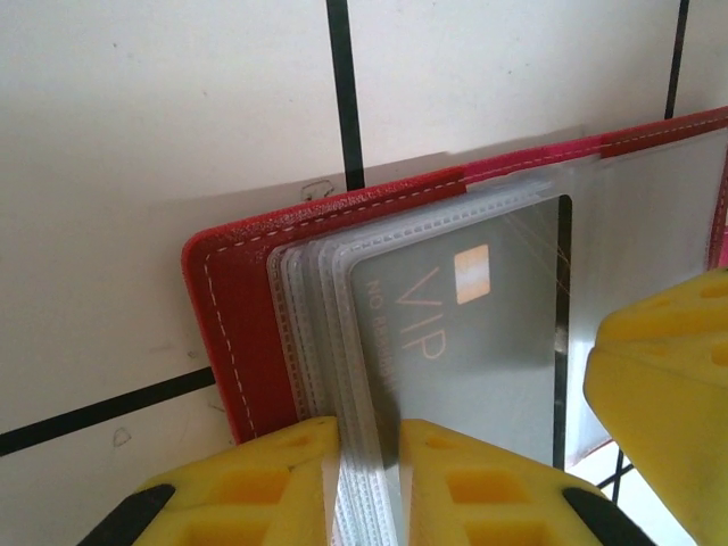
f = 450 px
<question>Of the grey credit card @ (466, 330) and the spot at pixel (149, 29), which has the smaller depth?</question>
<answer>The spot at pixel (149, 29) is closest.</answer>
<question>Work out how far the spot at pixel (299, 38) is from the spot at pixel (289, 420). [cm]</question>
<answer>About 7.0 cm, straight-line.</answer>
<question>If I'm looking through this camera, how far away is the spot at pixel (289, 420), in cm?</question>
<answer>The depth is 9.0 cm.</answer>
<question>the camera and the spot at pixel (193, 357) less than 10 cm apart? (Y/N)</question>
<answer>Y</answer>
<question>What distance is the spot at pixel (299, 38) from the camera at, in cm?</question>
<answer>7.5 cm.</answer>
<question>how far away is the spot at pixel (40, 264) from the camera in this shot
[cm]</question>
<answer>Estimated at 6.7 cm.</answer>
